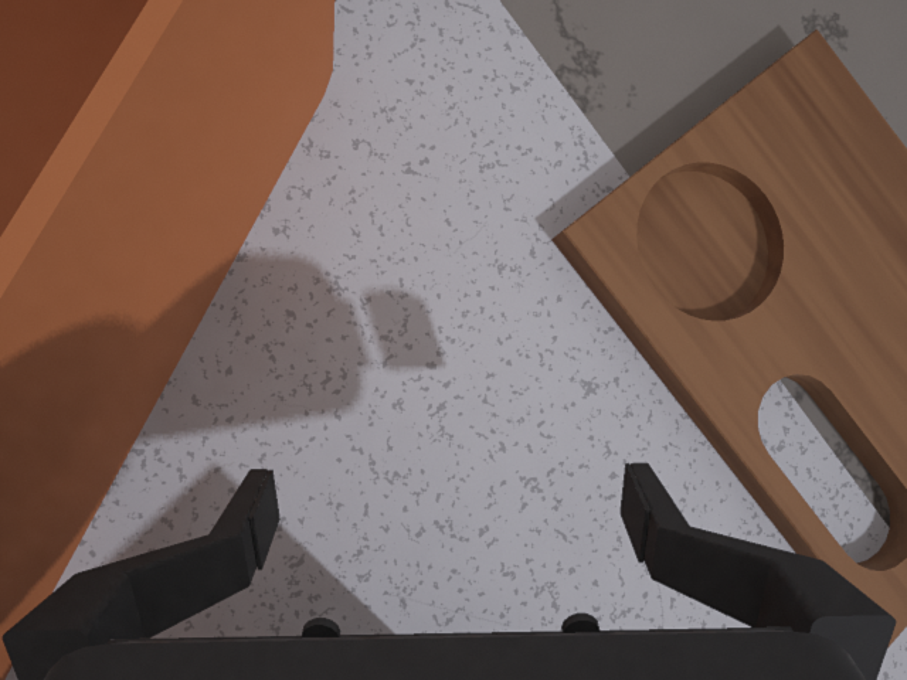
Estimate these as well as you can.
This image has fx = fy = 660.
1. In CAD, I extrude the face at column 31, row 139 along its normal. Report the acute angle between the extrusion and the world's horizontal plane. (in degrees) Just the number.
90
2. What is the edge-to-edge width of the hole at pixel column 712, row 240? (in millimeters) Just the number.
50
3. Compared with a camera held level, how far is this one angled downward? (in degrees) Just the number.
77
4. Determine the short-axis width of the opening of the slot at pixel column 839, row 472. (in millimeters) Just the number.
30
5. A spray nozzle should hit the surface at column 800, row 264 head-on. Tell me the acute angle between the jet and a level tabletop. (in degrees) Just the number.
90
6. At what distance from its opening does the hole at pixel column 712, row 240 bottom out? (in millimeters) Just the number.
8
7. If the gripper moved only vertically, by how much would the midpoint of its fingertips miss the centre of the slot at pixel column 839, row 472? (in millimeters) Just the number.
129
